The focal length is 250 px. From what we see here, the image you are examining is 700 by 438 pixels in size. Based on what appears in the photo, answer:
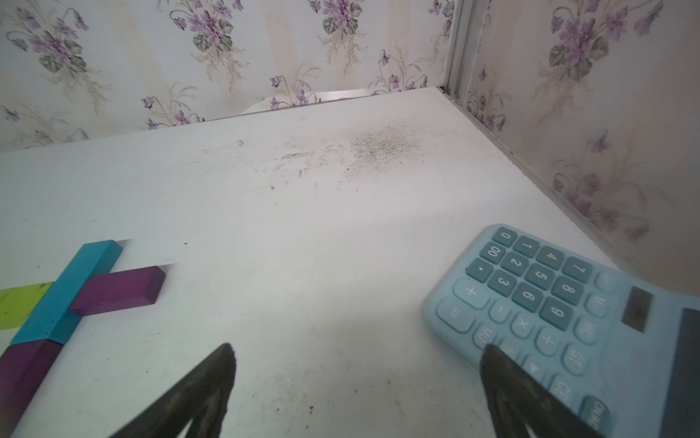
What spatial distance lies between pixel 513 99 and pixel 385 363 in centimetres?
46.0

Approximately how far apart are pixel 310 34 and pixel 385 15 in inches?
5.55

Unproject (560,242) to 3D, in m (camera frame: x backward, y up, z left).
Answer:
(-0.222, -0.021, -0.189)

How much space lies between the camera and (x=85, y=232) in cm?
27.7

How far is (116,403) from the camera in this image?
6.50 inches

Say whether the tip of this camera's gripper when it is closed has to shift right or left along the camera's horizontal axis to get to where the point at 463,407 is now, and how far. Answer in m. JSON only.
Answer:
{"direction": "right", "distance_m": 0.068}

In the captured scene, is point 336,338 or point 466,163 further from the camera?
point 466,163

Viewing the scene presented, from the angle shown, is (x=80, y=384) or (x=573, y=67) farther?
(x=573, y=67)

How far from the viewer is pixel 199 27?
414mm

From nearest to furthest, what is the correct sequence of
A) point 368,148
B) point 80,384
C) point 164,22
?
point 80,384
point 368,148
point 164,22

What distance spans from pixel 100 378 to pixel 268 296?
12.3cm

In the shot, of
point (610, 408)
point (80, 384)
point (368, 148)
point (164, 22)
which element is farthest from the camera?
point (164, 22)

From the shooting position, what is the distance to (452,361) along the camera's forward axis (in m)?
0.167

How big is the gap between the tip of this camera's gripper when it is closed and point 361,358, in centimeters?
8.8

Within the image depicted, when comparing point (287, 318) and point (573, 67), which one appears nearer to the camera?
point (287, 318)

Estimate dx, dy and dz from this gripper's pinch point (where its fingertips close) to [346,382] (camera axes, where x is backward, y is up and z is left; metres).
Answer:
(-0.068, -0.052, 0.004)

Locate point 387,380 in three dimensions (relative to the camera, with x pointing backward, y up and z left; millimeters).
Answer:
(-163, -101, -24)

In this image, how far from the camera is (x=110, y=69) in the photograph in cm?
42.7

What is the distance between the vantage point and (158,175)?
13.50 inches

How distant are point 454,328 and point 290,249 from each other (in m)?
0.153

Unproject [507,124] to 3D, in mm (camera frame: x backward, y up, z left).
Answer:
(-451, 158, -287)

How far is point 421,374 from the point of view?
16.4 centimetres

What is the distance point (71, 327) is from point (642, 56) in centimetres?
58.3

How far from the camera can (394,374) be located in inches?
6.48

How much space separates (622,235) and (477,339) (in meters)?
0.290

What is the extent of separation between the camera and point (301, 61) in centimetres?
47.0

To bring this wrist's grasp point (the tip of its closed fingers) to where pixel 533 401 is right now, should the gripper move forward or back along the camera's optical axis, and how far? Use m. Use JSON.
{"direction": "back", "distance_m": 0.028}
